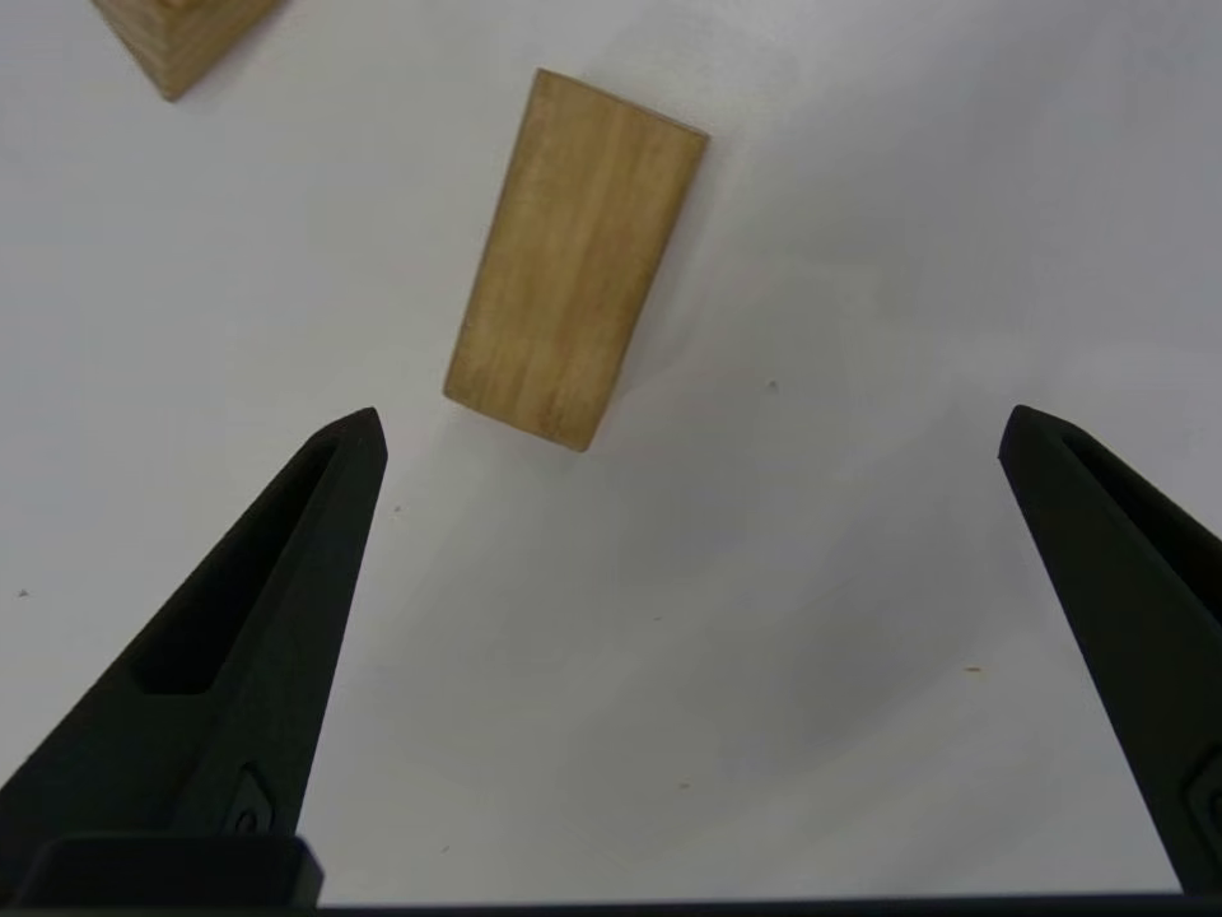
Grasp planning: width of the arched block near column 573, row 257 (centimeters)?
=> 2.9 centimeters
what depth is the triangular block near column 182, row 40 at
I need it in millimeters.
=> 152 millimeters
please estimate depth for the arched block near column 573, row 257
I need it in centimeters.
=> 14.0 centimeters
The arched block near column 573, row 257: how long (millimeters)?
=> 59 millimeters
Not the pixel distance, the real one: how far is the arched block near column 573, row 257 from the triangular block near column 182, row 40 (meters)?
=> 0.088 meters
